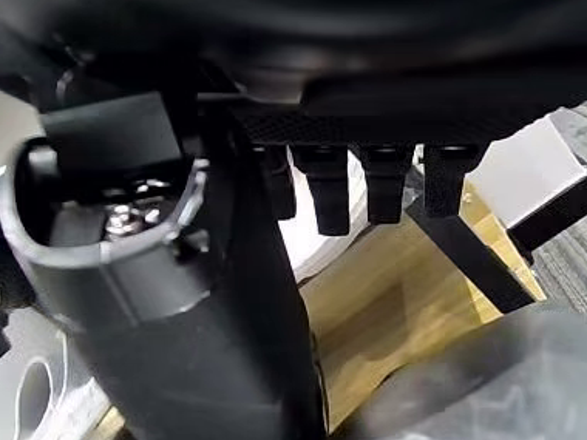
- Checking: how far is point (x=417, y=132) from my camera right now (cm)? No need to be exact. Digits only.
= 7
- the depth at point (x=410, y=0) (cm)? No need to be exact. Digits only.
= 4
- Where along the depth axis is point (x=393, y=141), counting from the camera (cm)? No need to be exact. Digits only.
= 7
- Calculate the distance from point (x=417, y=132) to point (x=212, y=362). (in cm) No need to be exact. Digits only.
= 4
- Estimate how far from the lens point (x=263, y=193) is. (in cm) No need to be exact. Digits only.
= 6
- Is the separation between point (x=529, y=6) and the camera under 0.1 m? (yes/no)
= yes
